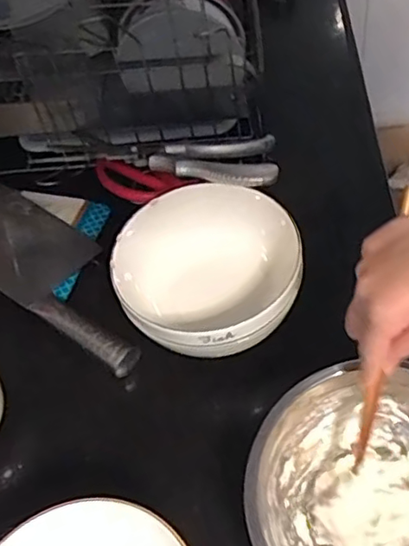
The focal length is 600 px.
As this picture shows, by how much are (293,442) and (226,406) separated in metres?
0.090

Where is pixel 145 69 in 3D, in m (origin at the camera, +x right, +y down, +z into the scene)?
(-0.053, -0.189, 0.574)

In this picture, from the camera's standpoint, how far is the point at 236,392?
1.767 ft

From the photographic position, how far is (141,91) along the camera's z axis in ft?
1.940

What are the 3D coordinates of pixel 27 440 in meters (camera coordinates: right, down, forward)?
(-0.148, 0.143, 0.523)

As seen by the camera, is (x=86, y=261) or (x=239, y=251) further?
(x=86, y=261)

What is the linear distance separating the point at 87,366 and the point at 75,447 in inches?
2.92

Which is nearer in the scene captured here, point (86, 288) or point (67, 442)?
point (67, 442)

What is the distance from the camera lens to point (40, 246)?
0.636m

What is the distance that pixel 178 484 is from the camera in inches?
19.67

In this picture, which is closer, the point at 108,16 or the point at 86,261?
the point at 108,16

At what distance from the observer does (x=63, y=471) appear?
1.653 ft

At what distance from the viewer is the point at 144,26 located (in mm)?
549

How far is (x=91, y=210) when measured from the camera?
2.164ft

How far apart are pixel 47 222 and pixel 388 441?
16.00 inches

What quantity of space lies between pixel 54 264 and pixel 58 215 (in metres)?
0.064

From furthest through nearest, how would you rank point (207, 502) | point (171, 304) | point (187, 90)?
point (187, 90) > point (171, 304) > point (207, 502)

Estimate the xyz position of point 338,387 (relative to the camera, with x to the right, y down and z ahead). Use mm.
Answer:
(105, 90, 457)

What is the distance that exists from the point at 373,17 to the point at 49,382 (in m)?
0.902

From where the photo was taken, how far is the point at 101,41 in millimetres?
546

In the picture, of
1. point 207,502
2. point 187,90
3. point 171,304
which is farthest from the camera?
point 187,90

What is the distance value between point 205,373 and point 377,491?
0.184 m

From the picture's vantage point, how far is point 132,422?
1.717 ft
